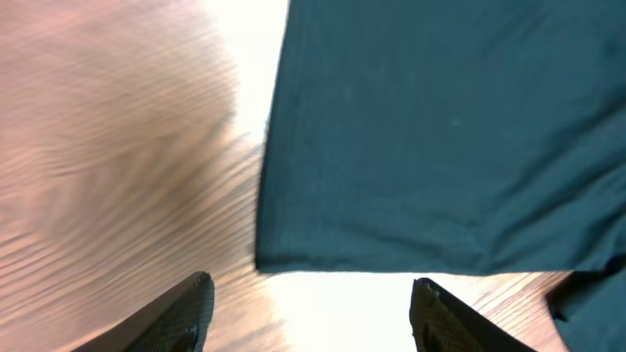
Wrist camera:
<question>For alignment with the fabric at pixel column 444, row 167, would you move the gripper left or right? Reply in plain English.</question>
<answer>Aligning the TCP with the fabric at pixel column 444, row 167 requires a shift to the right.</answer>
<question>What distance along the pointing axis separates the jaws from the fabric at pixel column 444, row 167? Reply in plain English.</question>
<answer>The approach-axis offset between the TCP and the fabric at pixel column 444, row 167 is 8.0 in.</answer>
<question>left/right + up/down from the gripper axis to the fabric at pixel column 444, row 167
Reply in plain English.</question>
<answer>To center the fabric at pixel column 444, row 167 on the tool axis, the gripper moves 4.9 in to the right and 2.1 in down.</answer>
